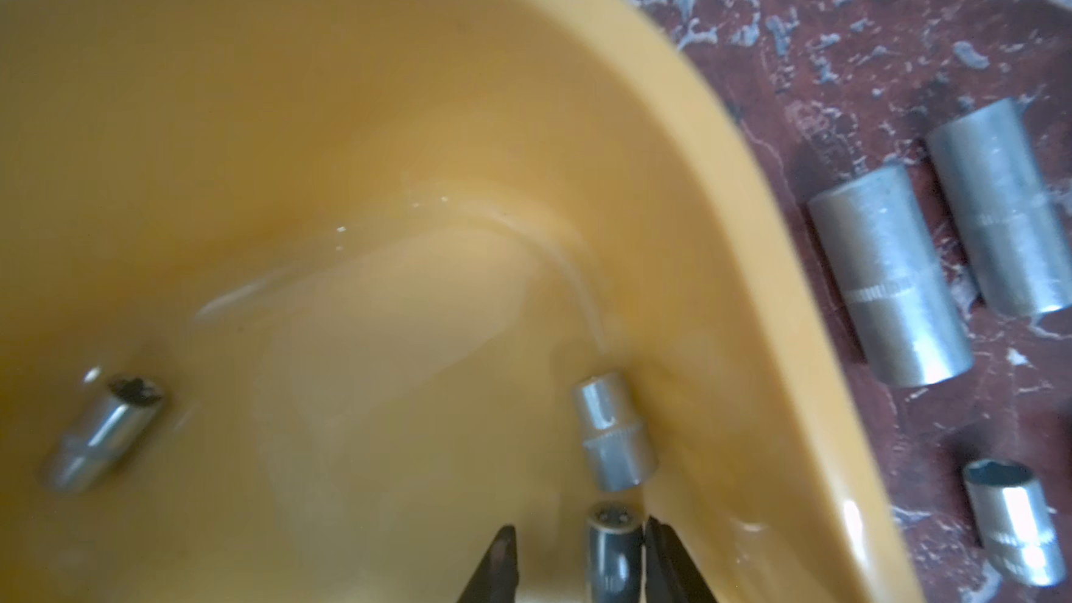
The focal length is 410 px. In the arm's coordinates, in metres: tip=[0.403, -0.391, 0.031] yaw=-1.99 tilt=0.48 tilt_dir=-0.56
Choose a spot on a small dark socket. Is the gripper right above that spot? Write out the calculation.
Small dark socket: pixel (609, 580)
Spot straight below the gripper: (583, 541)
Error right in the picture ≈ 0.005 m
Error up in the picture ≈ -0.003 m
Picture right, in the arm's axes = (cos(yaw), sin(yaw)) = (cos(-1.99), sin(-1.99)) = (-0.407, -0.913)
Picture up, in the arm's axes = (-sin(yaw), cos(yaw)) = (0.913, -0.407)
Move = error right × picture right + error up × picture up = 0.005 × (-0.407, -0.913) + (-0.003) × (0.913, -0.407) = (-0.005, -0.003) m
Target = tip + move = (0.403, -0.391) + (-0.005, -0.003) = (0.398, -0.394) m
Length of the move = √((-0.005)² + (-0.003)²) = 0.006 m
Lined up (within 0.02 m)? 0.006 < 0.02, so yes
